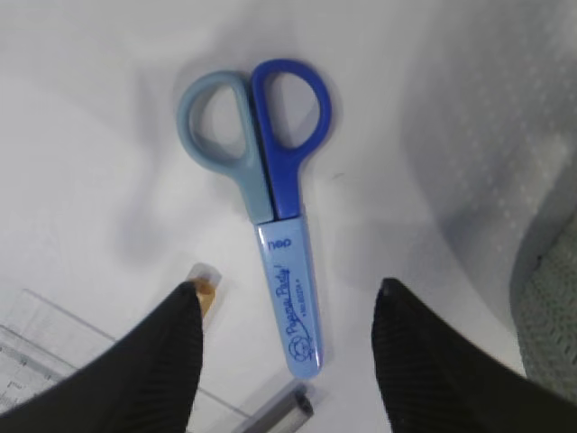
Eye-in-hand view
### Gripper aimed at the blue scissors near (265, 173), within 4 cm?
yep

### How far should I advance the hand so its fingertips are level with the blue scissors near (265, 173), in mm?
I'd say 47 mm.

